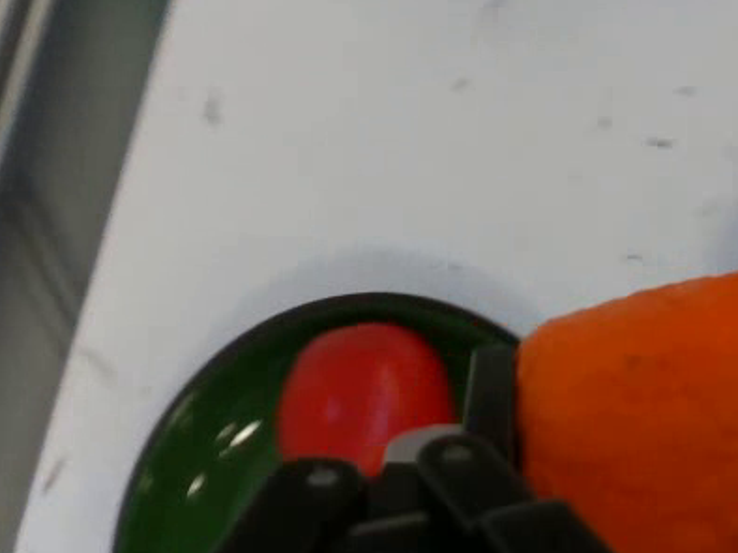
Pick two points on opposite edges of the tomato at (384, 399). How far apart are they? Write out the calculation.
Physical size ≈ 6.5 cm
Opposite edges: (281, 399), (454, 399)
Apparent size = 454 - 281 = 173 px
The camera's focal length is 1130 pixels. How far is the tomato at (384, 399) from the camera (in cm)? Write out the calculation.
Distance = focal length · physical size / apparent size = 1130 · 6.5 / 173 = 42.5 cm
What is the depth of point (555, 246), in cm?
47.4
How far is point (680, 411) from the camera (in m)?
0.15
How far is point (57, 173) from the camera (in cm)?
66.8
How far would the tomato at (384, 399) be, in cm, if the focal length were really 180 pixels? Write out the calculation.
Distance = focal length · physical size / apparent size = 180 · 6.5 / 173 = 6.8 cm
